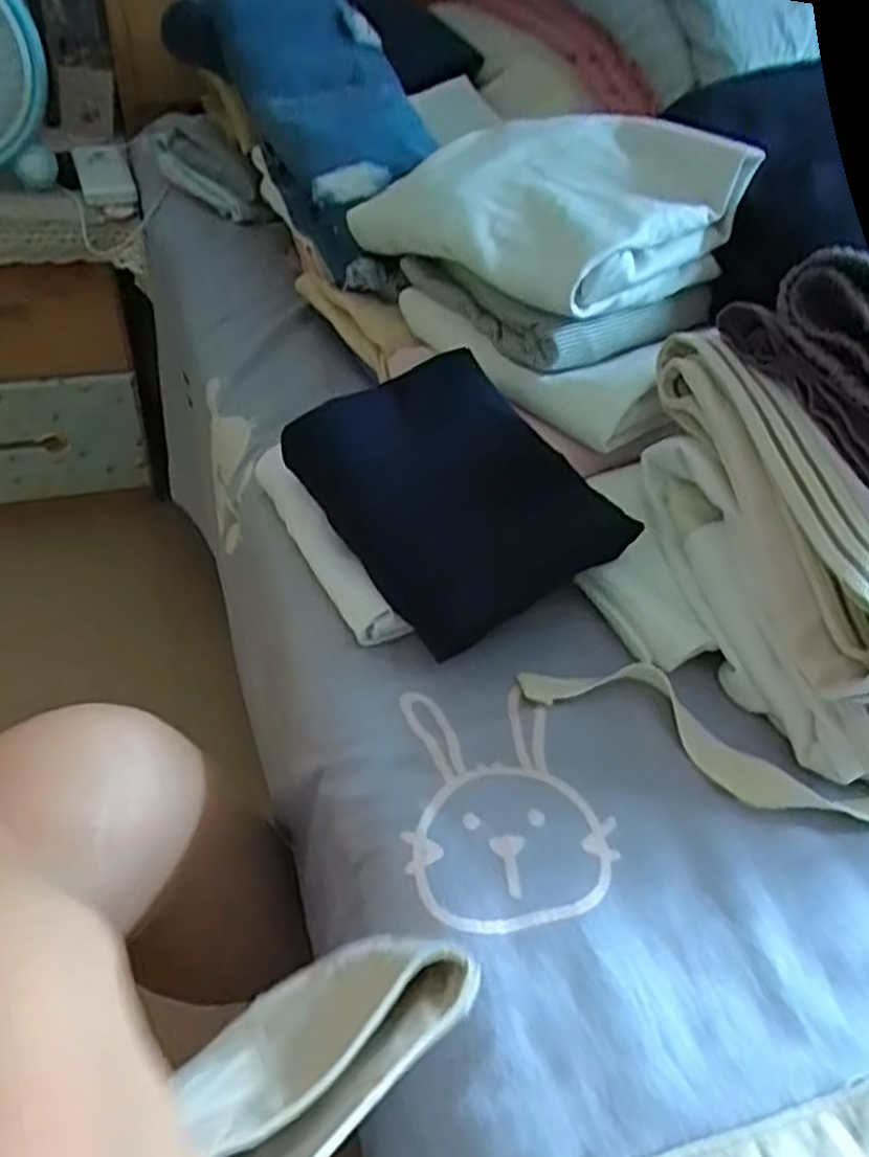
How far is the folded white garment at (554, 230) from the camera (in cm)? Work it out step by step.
Opposite edges: (348, 224), (762, 152)
True size ≈ 27.7 cm
Size in pixels = sqrt((762 - 348)^2 + (224 - 152)^2) = 420 px
Focal length ≈ 810 px
Depth = focal length * true size / size in pixels = 810 * 27.7 / 420 = 53.4 cm
